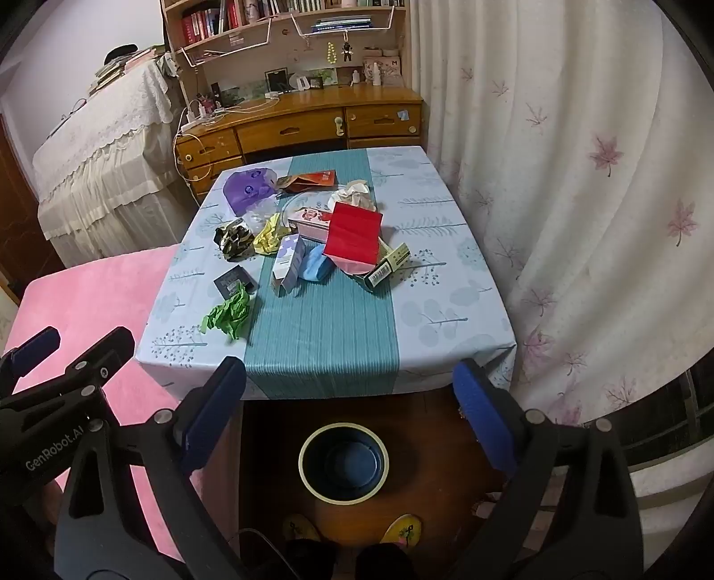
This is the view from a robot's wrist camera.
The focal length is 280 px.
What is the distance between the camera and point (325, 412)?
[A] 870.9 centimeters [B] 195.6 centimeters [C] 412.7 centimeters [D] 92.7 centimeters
D
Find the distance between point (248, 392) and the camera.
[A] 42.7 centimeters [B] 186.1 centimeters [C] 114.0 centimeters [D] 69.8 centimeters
A
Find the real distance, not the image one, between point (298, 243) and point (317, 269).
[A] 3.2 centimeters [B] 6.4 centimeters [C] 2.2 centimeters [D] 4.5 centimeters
B
